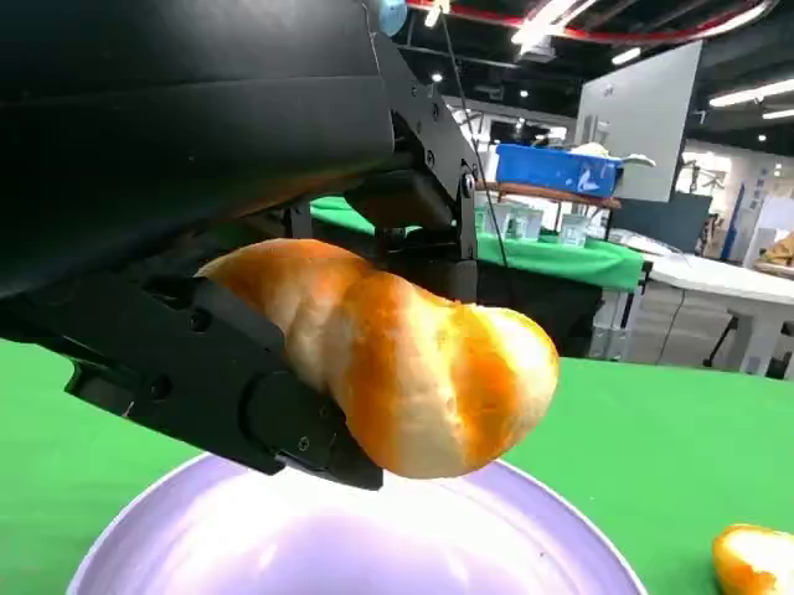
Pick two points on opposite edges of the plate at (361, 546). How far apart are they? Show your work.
True size ≈ 18.8 cm
Edges: (109, 524), (592, 524)
Size in the image = 592 − 109 = 483 px
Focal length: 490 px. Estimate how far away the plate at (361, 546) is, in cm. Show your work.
Distance from the camera = focal length × true size / size in the image = 490 × 18.8 / 483 = 19.1 cm
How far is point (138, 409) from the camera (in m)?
0.077
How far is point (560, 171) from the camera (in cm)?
91.5
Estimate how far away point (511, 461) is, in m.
0.299
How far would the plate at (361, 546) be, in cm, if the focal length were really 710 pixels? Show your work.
Distance from the camera = focal length × true size / size in the image = 710 × 18.8 / 483 = 27.6 cm
